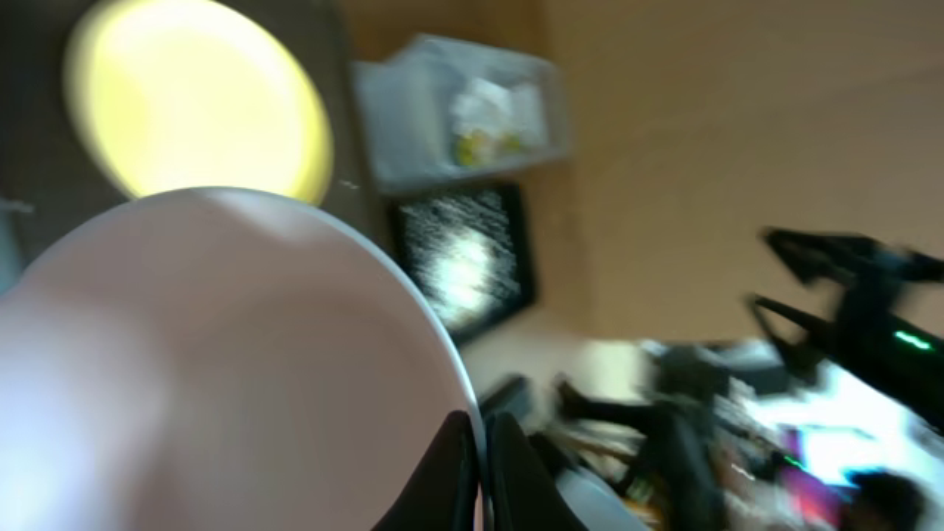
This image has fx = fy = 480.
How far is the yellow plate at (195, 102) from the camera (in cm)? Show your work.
Physical span ~ 18.7 cm
Opposite edges: (66, 95), (321, 103)
Span in pixels = sqrt((321 - 66)**2 + (103 - 95)**2) = 255 px
Distance from the camera = focal length * physical span / span in pixels = 480 * 18.7 / 255 = 35.2 cm
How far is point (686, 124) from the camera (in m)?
0.863
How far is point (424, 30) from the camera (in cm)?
61.7
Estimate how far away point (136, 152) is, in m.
0.332
